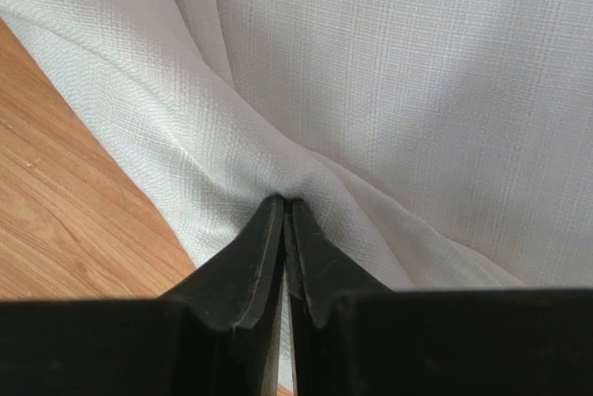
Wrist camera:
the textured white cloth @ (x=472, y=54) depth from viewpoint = 4.9 inches.
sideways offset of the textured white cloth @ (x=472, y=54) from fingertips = 1.8 inches right.
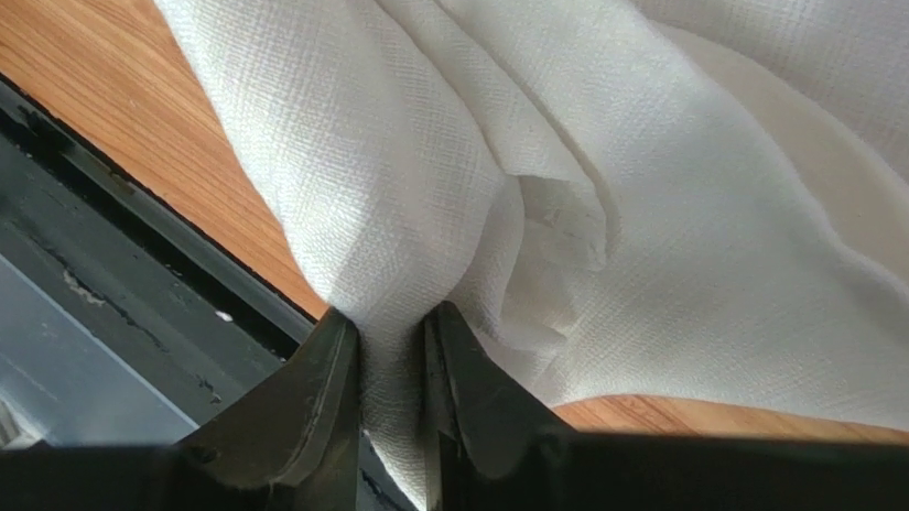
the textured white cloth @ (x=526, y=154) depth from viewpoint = 5.0 inches.
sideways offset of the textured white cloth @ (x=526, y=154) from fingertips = 1.0 inches right.
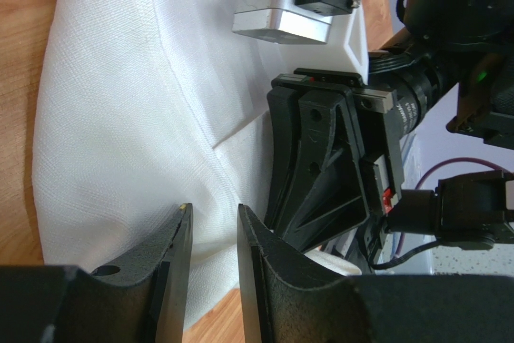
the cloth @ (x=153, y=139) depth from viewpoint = 6.2 inches.
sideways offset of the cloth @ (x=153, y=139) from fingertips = 1.2 inches left.
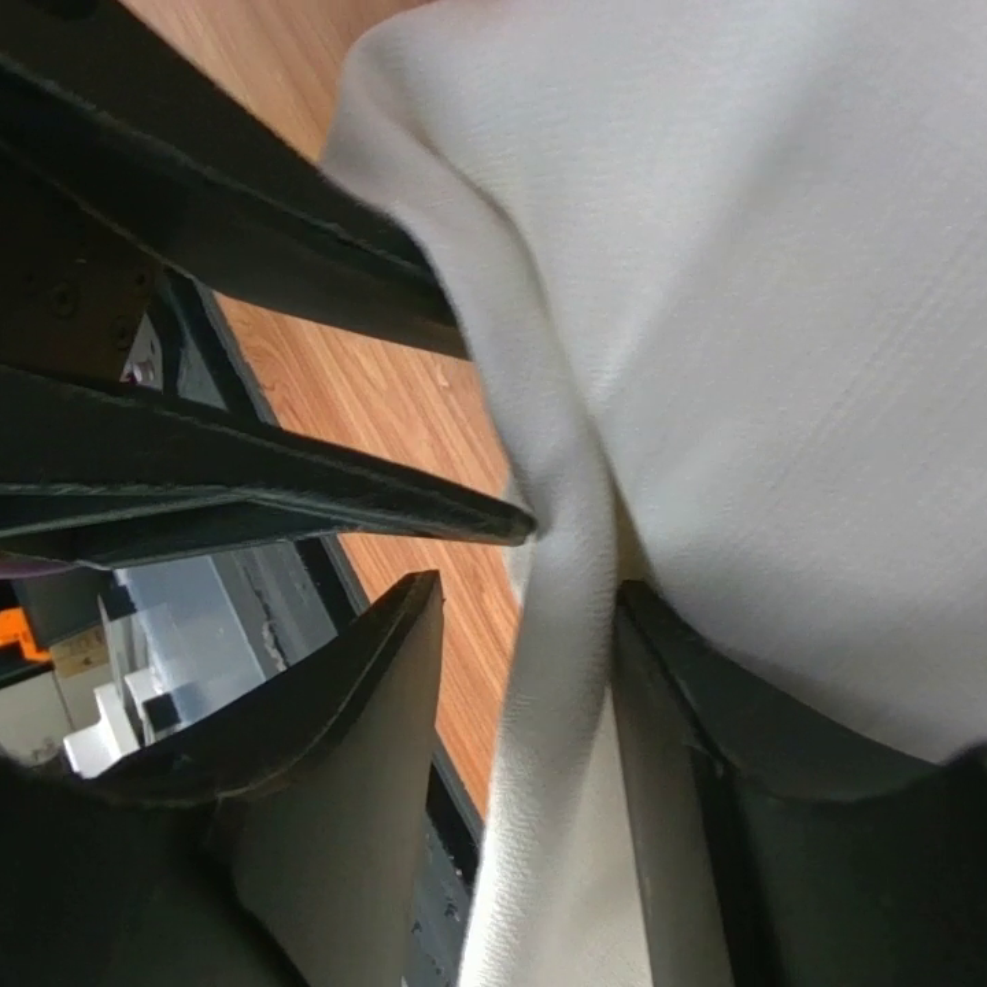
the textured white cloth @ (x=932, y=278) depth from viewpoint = 3.4 inches.
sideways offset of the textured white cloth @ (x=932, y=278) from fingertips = 1.6 inches right.
